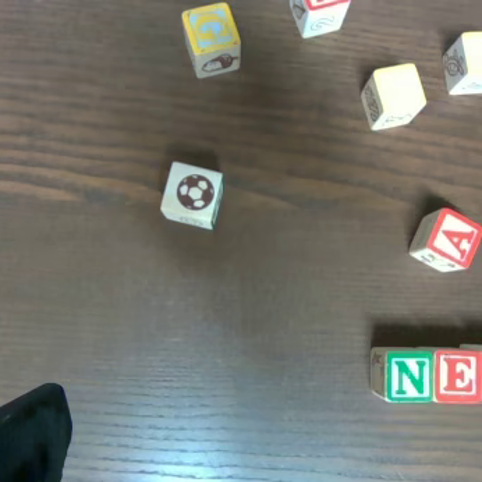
lens-to-red-faced cube at [456, 362] distance (inches): 10.7
lens-to-block at [208, 21] distance (inches): 10.9
end effector lateral offset to the block at [208, 21] (inches): 1.8 to the left
